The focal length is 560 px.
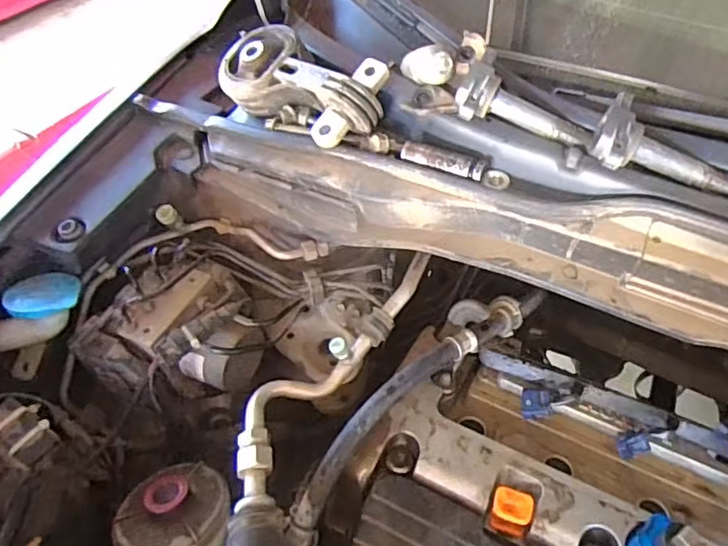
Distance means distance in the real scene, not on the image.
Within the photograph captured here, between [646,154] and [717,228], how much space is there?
3.18 inches

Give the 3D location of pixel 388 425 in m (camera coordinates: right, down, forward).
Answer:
(0.027, 0.147, 0.568)

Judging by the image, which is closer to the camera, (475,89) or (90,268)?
(475,89)

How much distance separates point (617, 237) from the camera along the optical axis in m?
0.46

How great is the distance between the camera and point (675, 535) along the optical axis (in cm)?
43.7

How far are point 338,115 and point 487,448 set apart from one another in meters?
0.35

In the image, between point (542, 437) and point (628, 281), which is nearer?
point (628, 281)

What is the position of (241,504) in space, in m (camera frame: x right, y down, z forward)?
(-0.091, 0.175, 0.468)

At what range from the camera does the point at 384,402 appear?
52.7 cm

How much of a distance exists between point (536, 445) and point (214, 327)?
0.35 metres

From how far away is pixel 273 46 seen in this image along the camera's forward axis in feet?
1.90

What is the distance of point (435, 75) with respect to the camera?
1.712 feet

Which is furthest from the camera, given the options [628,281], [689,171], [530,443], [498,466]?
[530,443]

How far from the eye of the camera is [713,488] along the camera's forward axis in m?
0.53

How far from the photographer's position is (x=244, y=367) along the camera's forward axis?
0.60m

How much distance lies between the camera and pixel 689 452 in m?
0.55

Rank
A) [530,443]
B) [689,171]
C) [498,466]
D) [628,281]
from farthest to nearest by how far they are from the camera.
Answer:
[530,443] > [498,466] > [628,281] > [689,171]

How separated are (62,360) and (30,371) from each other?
28mm

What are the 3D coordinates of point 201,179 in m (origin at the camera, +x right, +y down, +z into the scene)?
(-0.172, -0.104, 0.618)

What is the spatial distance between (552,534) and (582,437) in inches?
4.63

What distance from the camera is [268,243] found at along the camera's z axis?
62.4 centimetres

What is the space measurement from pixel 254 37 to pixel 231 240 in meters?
0.23

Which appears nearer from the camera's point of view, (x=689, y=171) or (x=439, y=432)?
(x=689, y=171)
